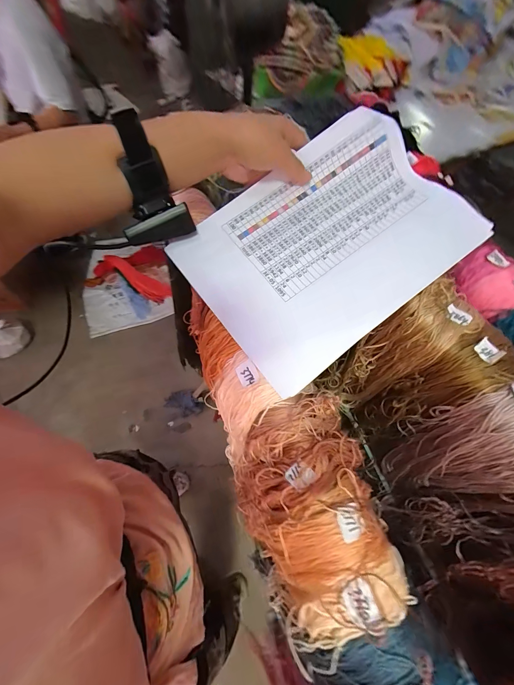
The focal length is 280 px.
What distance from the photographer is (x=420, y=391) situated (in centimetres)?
29.5

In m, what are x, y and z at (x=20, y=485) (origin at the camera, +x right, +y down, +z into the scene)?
(-0.159, 0.096, 0.182)

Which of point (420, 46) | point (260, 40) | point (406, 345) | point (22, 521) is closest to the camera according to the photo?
point (22, 521)

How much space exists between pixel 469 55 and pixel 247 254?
6.335 ft

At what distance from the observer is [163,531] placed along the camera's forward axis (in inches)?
13.20

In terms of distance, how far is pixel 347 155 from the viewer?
0.328 metres

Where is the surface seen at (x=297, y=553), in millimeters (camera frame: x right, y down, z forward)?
(34, 179, 240)

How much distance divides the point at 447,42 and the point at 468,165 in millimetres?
594

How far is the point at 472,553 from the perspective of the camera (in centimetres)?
29.3

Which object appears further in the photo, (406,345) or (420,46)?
(420,46)

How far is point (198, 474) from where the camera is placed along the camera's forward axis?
1.152 meters

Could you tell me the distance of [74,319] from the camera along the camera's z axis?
4.662ft

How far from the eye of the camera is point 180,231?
29.9 cm

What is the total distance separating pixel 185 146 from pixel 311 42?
133.6 cm

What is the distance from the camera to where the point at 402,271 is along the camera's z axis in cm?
29.3

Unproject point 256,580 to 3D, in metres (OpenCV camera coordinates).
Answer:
(-0.005, 0.810, 0.958)

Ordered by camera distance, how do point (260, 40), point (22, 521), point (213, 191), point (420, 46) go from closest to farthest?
point (22, 521)
point (213, 191)
point (260, 40)
point (420, 46)

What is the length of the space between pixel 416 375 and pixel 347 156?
25.3 cm

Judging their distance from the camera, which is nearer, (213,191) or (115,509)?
(115,509)

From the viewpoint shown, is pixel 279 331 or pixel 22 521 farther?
pixel 279 331

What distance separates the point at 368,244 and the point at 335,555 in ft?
0.953

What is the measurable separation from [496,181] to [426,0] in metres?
0.979

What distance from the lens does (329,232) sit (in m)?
0.318
